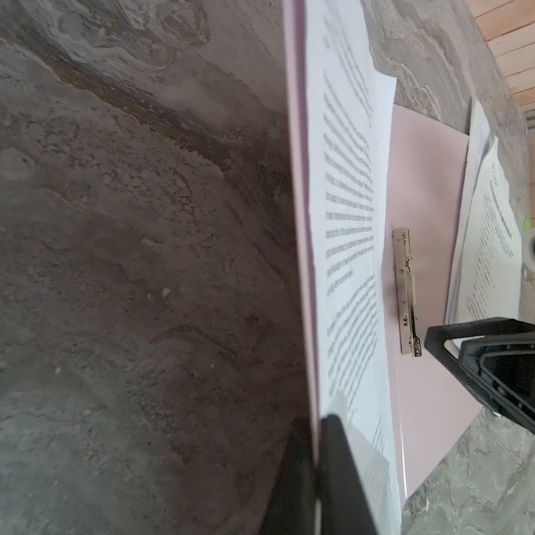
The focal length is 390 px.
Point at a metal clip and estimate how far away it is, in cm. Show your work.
Pixel: (403, 255)
Edge pixels: (398, 228), (411, 354)
Span in pixels = sqrt((411 - 398)**2 + (354 - 228)**2) = 127 px
Actual span ~ 10.0 cm
Distance = focal length * actual span / span in pixels = 390 * 10.0 / 127 = 30.7 cm
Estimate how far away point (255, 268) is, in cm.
21.1
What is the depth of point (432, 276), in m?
0.384
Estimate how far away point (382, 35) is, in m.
0.344
